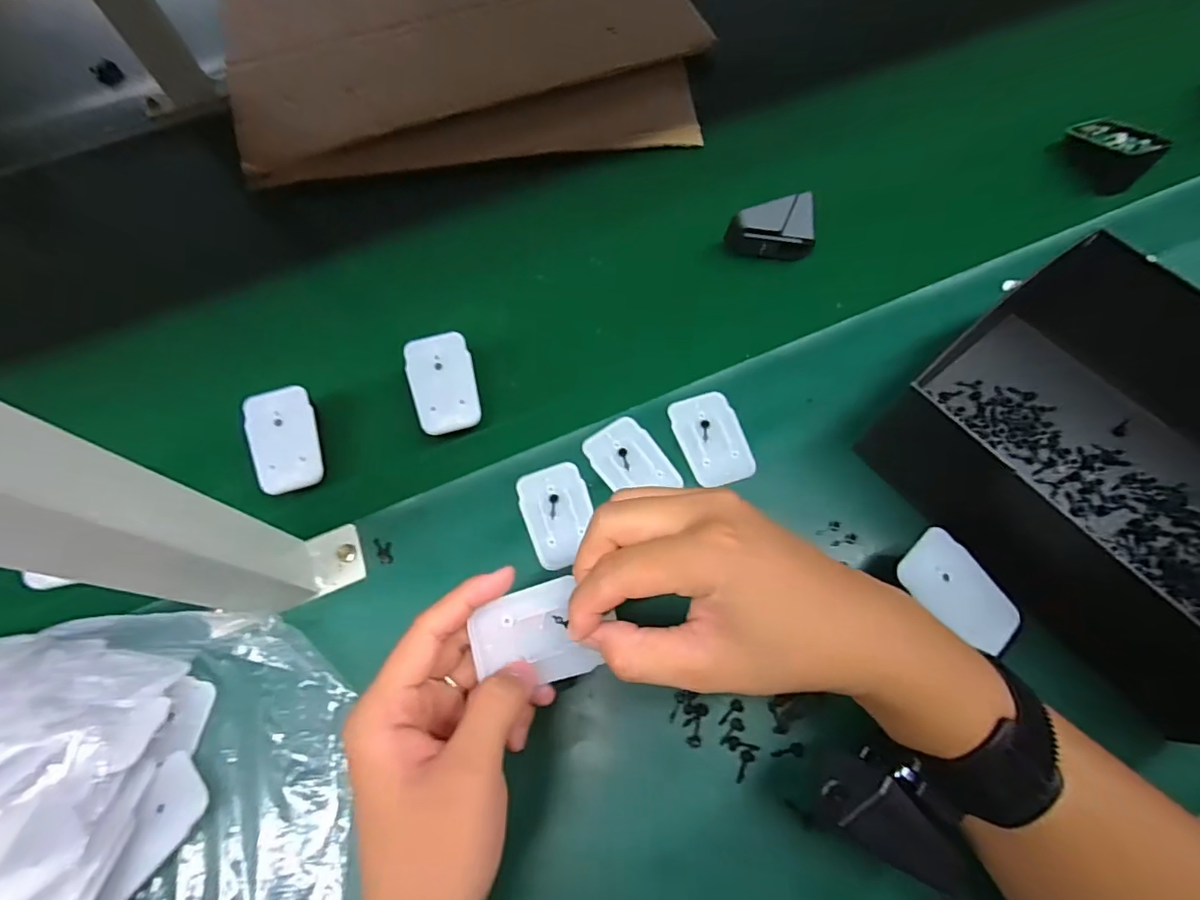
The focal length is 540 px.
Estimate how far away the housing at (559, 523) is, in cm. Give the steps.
Edges: (538, 470), (571, 566)
True size: about 6.6 cm
Apparent size = sqrt((571 - 538)^2 + (566 - 470)^2) = 102 px
Distance from the camera = focal length * true size / apparent size = 540 * 6.6 / 102 = 34.9 cm
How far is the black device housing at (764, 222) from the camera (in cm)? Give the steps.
Edges: (724, 235), (815, 234)
True size: about 7.4 cm
Apparent size = sqrt((815 - 724)^2 + (235 - 234)^2) = 91 px
Distance from the camera = focal length * true size / apparent size = 540 * 7.4 / 91 = 43.9 cm
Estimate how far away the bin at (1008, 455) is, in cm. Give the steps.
Edges: (1115, 235), (1115, 686)
True size: about 26.6 cm
Apparent size = 686 - 235 = 451 px
Distance from the camera = focal length * true size / apparent size = 540 * 26.6 / 451 = 31.8 cm
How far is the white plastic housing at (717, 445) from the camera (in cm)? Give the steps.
Edges: (694, 396), (729, 484)
True size: about 6.6 cm
Apparent size = sqrt((729 - 694)^2 + (484 - 396)^2) = 95 px
Distance from the camera = focal length * true size / apparent size = 540 * 6.6 / 95 = 37.5 cm
